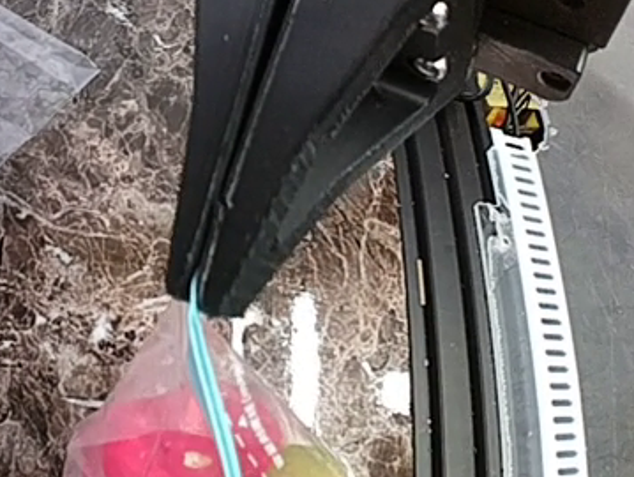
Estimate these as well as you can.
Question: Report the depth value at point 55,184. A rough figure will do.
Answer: Point 55,184 has a depth from the camera of 31cm.

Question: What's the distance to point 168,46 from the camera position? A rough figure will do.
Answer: Point 168,46 appears at a camera distance of 38cm.

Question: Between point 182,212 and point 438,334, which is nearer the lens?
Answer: From the camera's viewpoint, the closer of point 438,334 and point 182,212 is point 182,212.

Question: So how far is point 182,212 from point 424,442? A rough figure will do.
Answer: The estimated distance from point 424,442 to point 182,212 is 26cm.

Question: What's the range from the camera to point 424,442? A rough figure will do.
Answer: By my estimate, point 424,442 is 32cm from the camera.

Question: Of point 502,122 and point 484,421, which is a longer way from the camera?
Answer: Of point 502,122 and point 484,421, the one with the larger depth is point 502,122.

